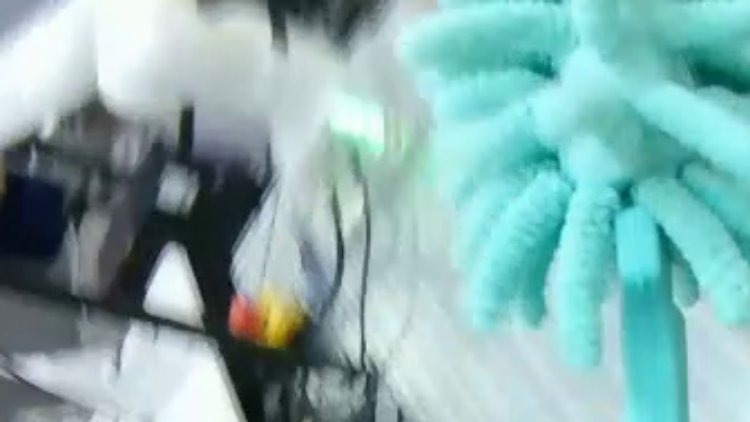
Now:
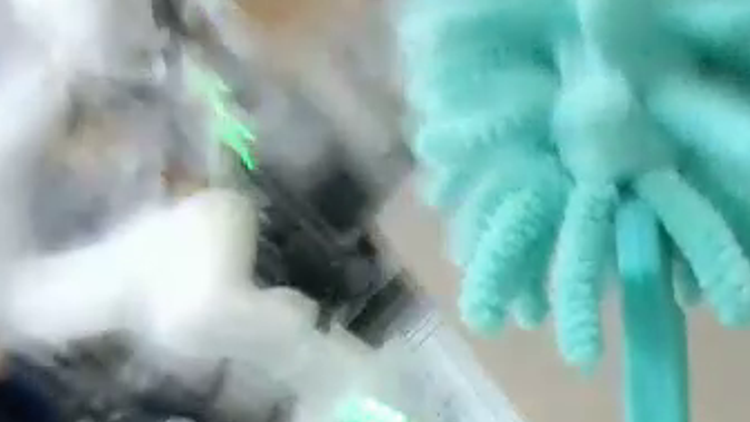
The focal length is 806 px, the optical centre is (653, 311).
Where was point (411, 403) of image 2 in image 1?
[392, 104]
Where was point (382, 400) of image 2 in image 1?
[358, 113]
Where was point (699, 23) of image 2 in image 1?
moved
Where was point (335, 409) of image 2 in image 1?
[310, 133]
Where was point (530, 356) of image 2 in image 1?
hidden
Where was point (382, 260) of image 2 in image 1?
out of view
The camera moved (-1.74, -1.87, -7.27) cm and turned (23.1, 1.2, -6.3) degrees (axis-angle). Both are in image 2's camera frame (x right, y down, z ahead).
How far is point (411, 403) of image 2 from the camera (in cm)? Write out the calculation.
Match in image 1: (392, 104)
Lens distortion: too large to triangulate
Depth by eye ≈ 108.7 cm
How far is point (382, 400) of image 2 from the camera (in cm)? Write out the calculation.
Match in image 1: (358, 113)
Lens distortion: too large to triangulate
Depth by eye ≈ 104.3 cm
